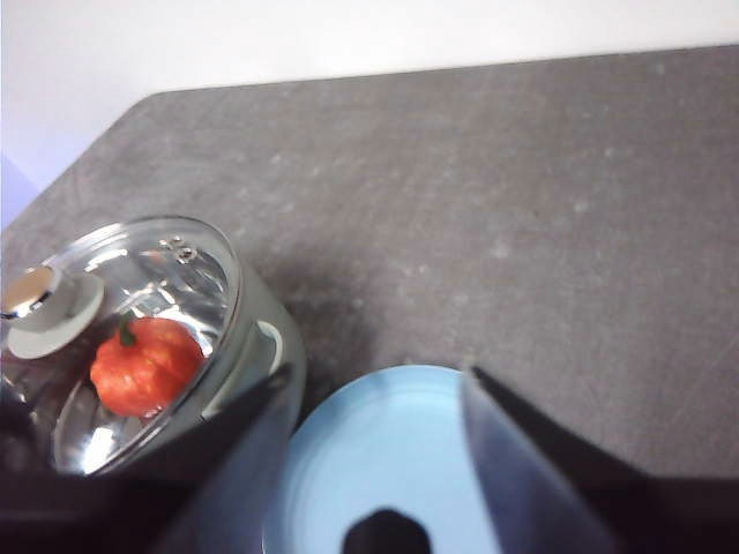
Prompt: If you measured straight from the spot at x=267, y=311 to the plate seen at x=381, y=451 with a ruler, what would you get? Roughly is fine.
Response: 5 inches

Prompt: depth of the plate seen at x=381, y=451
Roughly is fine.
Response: 16 inches

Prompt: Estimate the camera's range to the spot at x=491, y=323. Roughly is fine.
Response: 17 inches

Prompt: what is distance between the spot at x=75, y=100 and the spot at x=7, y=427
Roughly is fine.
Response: 38 inches

